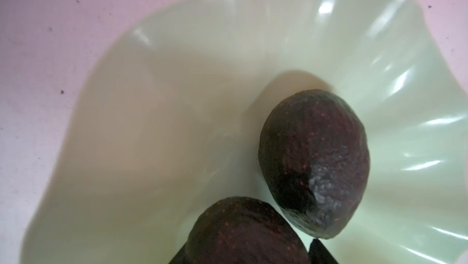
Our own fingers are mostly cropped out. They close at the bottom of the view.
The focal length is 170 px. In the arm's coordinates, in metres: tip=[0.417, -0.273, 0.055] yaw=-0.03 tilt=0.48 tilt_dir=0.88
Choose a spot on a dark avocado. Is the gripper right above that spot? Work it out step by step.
Dark avocado: at (308, 198)
Where the gripper would land: (231, 218)
Error right in the image ≈ 0.031 m
Error up in the image ≈ 0.027 m
Image right, in the arm's axes = (cos(yaw), sin(yaw)) = (cos(-0.03), sin(-0.03)) = (1.000, -0.030)
Image up, in the arm's axes = (-sin(yaw), cos(yaw)) = (0.030, 1.000)
Move = error right · image right + error up · image up = 0.031 · (1.000, -0.030) + 0.027 · (0.030, 1.000) = (0.032, 0.026) m
Target = tip + move = (0.417, -0.273) + (0.032, 0.026) = (0.449, -0.247) m
Length of the move = √(0.032² + 0.026²) = 0.041 m
Lined up (within 0.02 m)? 0.041 ≥ 0.02, so no
